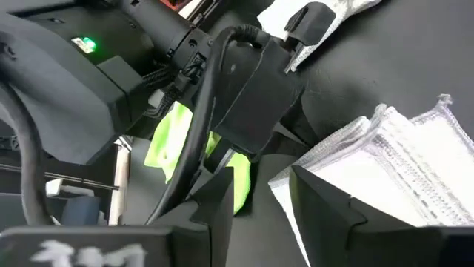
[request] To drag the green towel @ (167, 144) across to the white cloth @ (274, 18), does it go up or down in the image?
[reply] up
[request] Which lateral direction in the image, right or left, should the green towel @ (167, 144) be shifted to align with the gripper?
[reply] right
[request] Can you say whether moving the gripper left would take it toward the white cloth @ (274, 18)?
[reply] No
